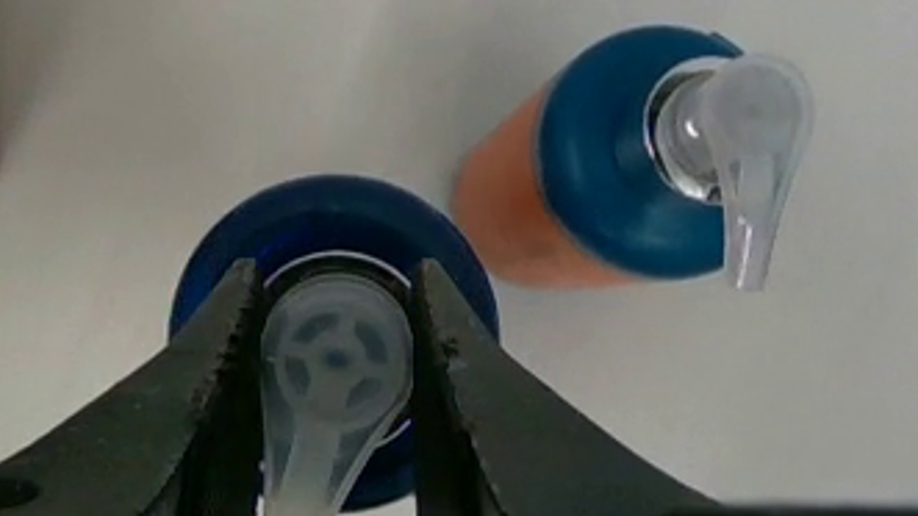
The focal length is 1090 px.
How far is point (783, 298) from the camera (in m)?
0.366
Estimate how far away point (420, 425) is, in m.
0.138
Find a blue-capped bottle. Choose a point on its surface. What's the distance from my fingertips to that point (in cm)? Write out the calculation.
Where the fingertips would meet: at (338, 281), depth ≈ 14.9 cm
Blue-capped bottle: at (653, 159), depth ≈ 21.0 cm
Forward = object depth − fingertip depth = 21.0 − 14.9 = 6.1 cm
Right of the fingertips ≈ 5.9 cm
Down from the fingertips ≈ -1.5 cm
Total distance = √(forward² + right² + down²) = √(6.1² + 5.9² + (-1.5)²) = 8.6 cm
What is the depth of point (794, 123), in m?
0.188
